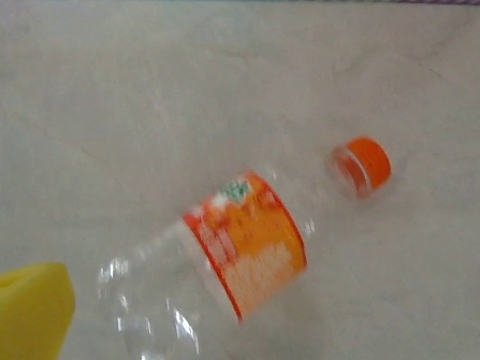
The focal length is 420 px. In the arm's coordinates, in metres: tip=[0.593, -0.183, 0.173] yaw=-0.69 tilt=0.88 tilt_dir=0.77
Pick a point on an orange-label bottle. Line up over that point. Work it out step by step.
Orange-label bottle: pixel (244, 228)
Spot straight below the gripper: (251, 297)
Error right in the image ~ -0.004 m
Error up in the image ~ 0.027 m
Image right, in the arm's axes = (cos(yaw), sin(yaw)) = (cos(-0.69), sin(-0.69)) = (0.771, -0.637)
Image up, in the arm's axes = (-sin(yaw), cos(yaw)) = (0.637, 0.771)
Move = error right * image right + error up * image up = -0.004 * (0.771, -0.637) + 0.027 * (0.637, 0.771) = (0.014, 0.023) m
New position = tip + move = (0.593, -0.183) + (0.014, 0.023) = (0.607, -0.160) m
Distance to move = sqrt(0.014**2 + 0.023**2) = 0.027 m
Already lined up (within 0.02 m)? 0.027 >= 0.02, so no
